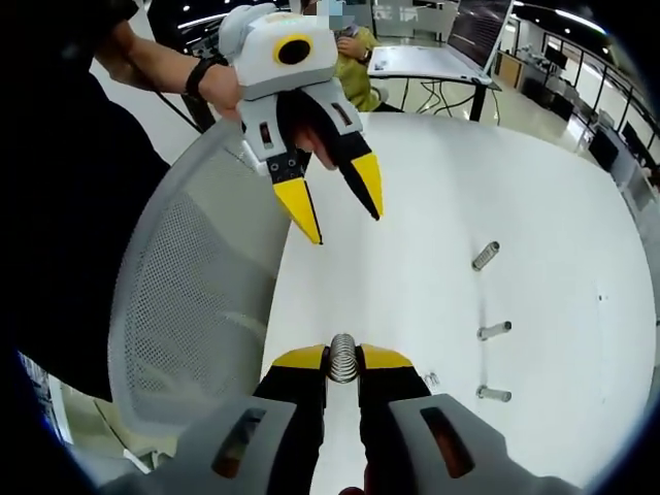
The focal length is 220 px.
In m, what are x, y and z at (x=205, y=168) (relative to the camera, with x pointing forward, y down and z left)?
(0.246, -0.116, 0.185)

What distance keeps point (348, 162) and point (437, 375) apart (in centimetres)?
23.5

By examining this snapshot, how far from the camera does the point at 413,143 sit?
386 millimetres

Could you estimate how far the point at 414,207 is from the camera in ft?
1.02

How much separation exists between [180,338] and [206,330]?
4.5cm

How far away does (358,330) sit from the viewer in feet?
0.78

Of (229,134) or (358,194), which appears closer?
(358,194)

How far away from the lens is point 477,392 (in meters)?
0.18

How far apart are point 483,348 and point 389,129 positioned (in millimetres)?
448

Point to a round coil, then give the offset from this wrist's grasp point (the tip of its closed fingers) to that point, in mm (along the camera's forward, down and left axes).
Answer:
(342, 355), offset (-17, -7, 2)

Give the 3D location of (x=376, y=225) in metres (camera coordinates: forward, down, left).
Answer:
(0.303, -0.038, -0.053)

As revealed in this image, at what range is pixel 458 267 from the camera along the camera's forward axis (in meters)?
0.26

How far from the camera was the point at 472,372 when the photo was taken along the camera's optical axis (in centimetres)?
19.1

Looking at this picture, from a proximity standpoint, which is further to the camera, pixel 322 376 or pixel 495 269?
pixel 495 269

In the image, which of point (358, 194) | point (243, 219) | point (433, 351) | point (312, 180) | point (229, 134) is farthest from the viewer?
point (312, 180)

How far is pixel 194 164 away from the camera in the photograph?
0.23 m

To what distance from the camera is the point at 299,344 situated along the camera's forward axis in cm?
23.9

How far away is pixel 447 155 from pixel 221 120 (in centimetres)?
39.9
